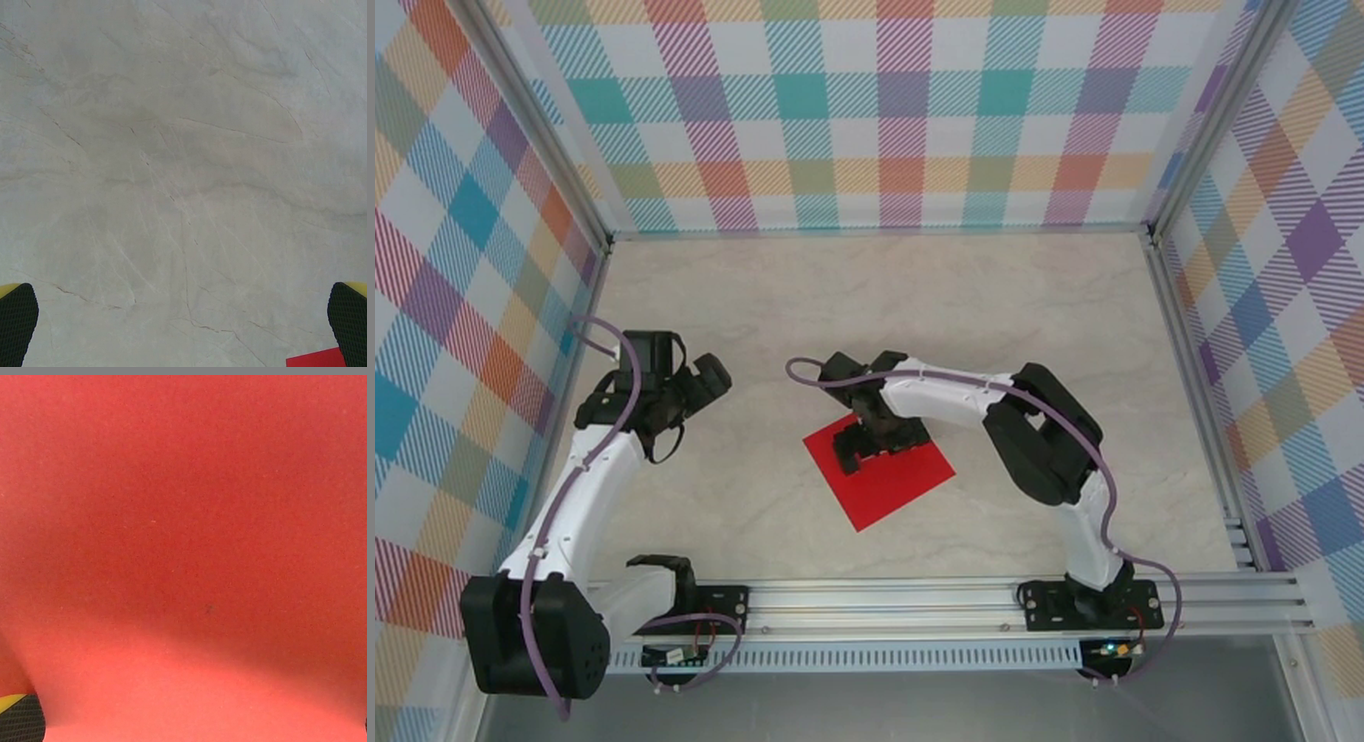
- What does the arm have to do, in the gripper's frame, to bring its fingertips to the red paper at (203, 530), in centimetres? No need to be exact. Just the number. Use signs: + is right and up and forward.
= [0, 5, 0]
